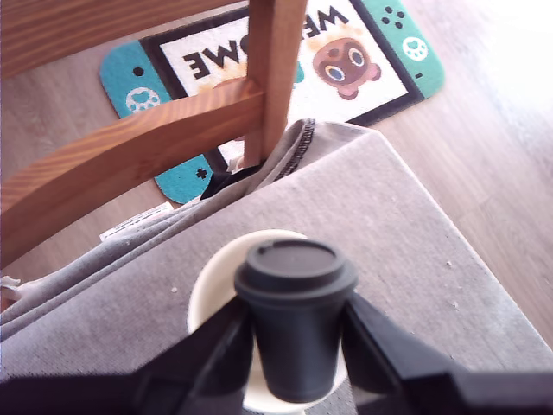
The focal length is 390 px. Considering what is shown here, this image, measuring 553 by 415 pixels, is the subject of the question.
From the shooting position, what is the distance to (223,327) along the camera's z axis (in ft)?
0.328

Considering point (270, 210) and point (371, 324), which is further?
point (270, 210)

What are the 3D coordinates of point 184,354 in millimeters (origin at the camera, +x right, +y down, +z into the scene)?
(-21, 33, 88)

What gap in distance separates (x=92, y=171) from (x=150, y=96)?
0.762m

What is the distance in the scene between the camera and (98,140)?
0.259m

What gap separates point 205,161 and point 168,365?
0.814 m

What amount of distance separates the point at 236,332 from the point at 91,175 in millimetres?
212

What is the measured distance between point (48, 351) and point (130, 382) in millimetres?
174

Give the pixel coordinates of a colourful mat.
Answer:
[344,65]

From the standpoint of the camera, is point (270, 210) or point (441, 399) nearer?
point (441, 399)

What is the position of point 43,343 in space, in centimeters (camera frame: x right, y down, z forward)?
(-11.9, 7.0, 19.8)

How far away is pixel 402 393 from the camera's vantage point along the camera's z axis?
7.4cm

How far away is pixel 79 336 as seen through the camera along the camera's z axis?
0.200 meters

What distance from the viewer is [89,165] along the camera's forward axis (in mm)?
259

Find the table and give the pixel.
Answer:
(406, 234)

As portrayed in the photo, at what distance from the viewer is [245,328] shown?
11.1cm

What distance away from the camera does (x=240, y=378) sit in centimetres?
10.6

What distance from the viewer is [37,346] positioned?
0.198 meters

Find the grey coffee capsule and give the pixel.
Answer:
(295,269)
